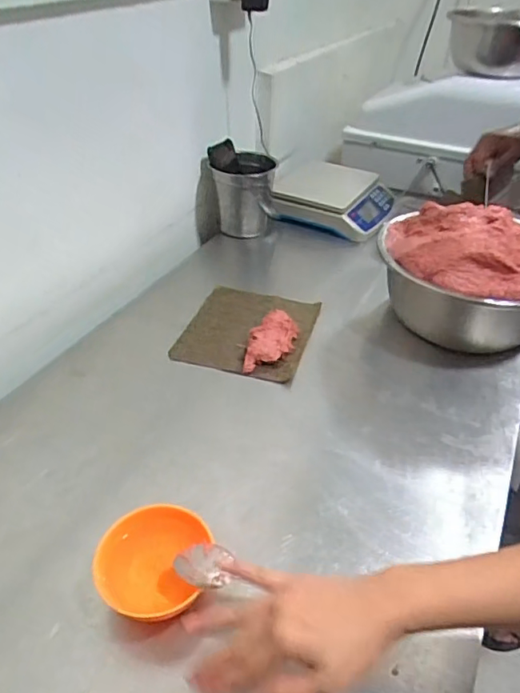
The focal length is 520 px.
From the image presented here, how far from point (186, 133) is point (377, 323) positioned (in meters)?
0.49

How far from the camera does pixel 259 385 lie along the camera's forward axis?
711mm

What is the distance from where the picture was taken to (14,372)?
2.458 feet

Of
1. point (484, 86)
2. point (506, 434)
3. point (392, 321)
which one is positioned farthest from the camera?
point (484, 86)

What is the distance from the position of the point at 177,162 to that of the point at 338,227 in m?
0.34

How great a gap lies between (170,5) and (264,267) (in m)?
0.43

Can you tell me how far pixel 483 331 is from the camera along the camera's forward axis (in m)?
0.73

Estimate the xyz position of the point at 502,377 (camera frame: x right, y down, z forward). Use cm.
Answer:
(34.2, 4.4, 74.1)

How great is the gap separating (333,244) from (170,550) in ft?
2.36

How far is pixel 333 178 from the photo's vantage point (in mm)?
1155

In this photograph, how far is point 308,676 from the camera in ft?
1.15

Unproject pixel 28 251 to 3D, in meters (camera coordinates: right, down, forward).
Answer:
(-0.332, -0.136, 0.751)

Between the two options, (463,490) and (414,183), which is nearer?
(463,490)

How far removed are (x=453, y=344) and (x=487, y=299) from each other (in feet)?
0.34

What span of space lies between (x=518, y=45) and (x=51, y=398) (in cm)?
112.8

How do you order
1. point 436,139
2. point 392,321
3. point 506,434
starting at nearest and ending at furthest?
point 506,434, point 392,321, point 436,139

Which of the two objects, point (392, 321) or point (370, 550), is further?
point (392, 321)

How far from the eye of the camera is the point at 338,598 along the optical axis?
37.3 centimetres

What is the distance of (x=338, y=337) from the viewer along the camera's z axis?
78.3cm

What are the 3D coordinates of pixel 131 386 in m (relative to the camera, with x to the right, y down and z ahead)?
(-0.174, 0.055, 0.710)

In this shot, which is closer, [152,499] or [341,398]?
[152,499]

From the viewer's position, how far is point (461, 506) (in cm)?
56.3

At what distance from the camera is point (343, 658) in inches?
13.75
